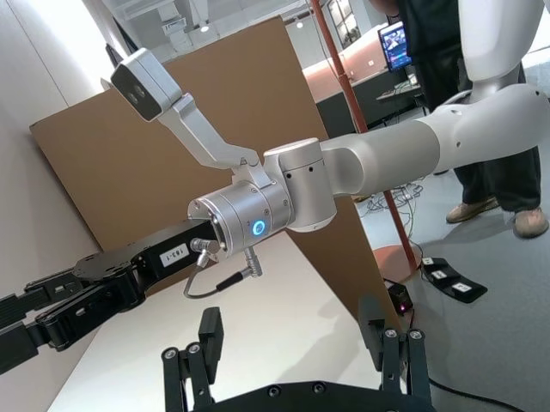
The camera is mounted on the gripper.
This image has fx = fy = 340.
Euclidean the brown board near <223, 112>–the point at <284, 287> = 0.503 m
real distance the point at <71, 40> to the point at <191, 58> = 1.175 m
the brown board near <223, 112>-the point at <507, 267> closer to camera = The brown board near <223, 112>
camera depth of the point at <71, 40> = 1.634 m
